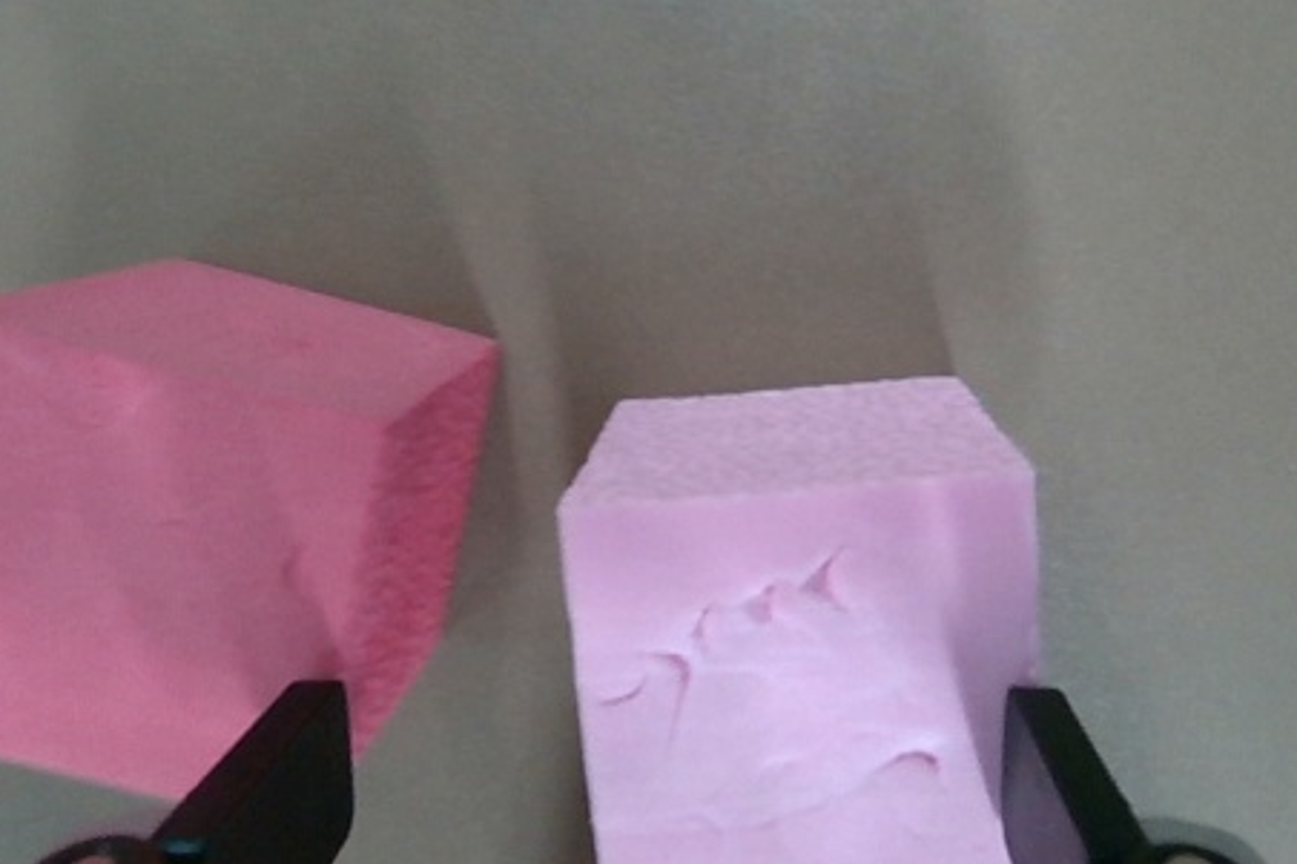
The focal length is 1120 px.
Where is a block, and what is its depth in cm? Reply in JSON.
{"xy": [185, 500], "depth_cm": 14.0}
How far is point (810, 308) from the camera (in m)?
0.194
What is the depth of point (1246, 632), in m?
0.202
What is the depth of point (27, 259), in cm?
19.5
